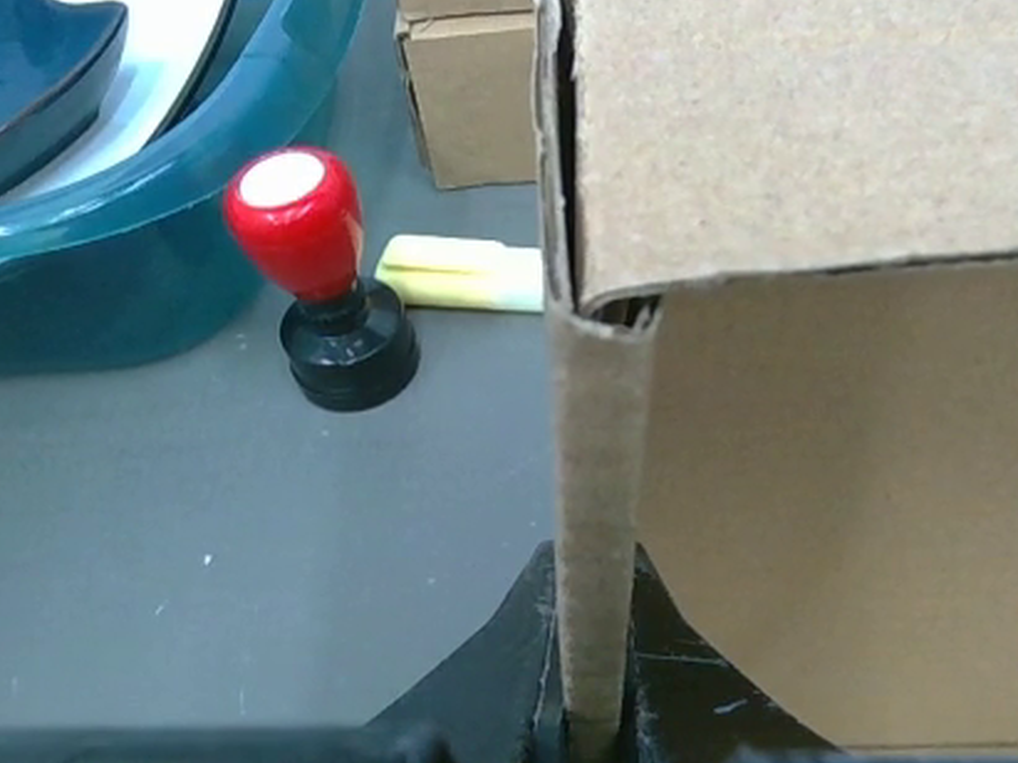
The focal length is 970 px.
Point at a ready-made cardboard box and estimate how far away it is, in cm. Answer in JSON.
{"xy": [957, 246], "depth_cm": 6.3}
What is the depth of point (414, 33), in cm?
32.5
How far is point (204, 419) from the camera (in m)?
0.311
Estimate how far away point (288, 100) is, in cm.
28.4
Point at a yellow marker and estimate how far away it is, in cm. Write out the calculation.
Pixel: (434, 271)
Edges: (458, 308), (462, 239)
Span in pixels = √((462 - 458)² + (308 - 239)²) = 69 px
Physical span ≈ 2.3 cm
Depth = focal length × physical span / span in pixels = 970 × 2.3 / 69 = 32.3 cm
